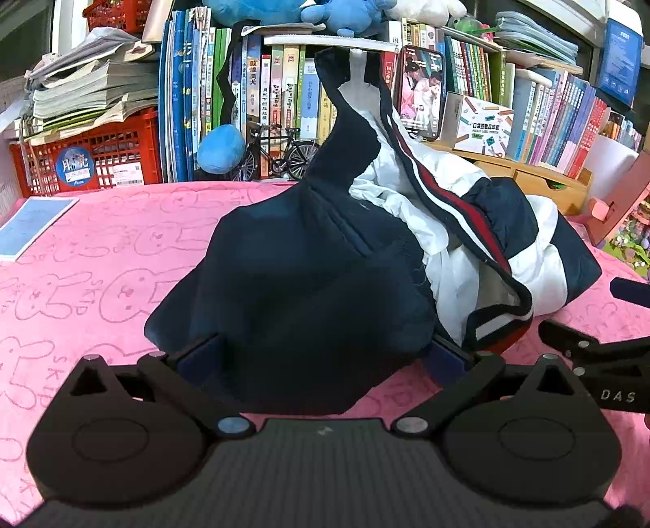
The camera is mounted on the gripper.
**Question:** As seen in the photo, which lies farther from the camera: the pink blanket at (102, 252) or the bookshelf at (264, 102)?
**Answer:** the bookshelf

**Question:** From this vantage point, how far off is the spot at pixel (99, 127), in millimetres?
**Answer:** approximately 344 mm

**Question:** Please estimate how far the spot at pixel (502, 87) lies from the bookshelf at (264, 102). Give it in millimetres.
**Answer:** approximately 437 mm

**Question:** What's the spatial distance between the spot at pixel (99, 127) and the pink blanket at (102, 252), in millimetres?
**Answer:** approximately 228 mm

